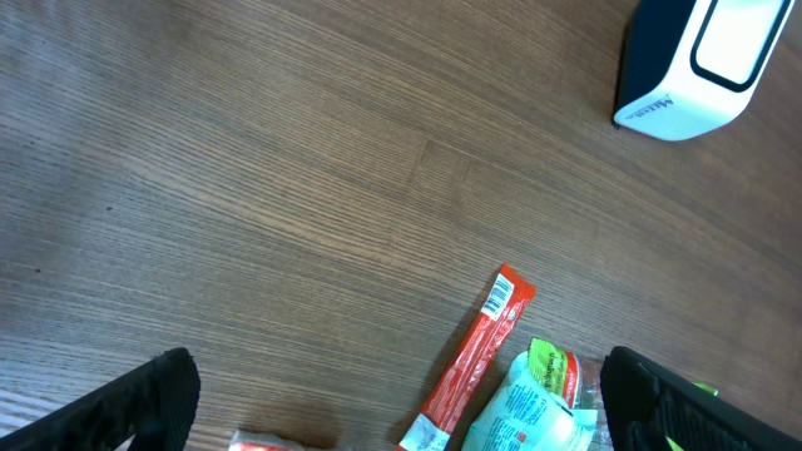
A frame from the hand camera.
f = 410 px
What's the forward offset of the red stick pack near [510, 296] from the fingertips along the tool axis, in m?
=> The red stick pack near [510, 296]: 0.182 meters.
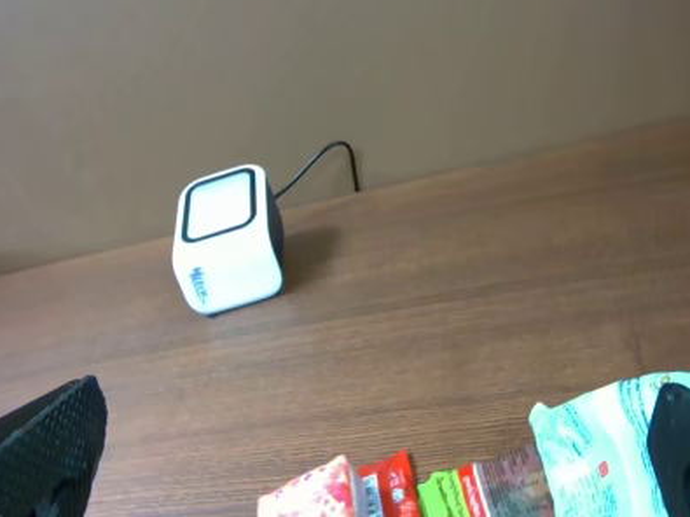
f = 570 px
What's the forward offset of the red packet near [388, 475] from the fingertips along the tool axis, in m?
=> The red packet near [388, 475]: 0.142 meters.
